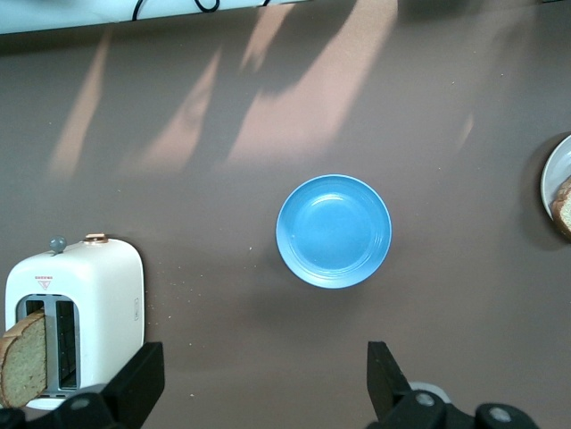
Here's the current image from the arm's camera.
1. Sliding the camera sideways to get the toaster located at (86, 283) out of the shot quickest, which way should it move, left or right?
Right
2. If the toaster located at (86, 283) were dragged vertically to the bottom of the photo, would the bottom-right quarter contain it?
No
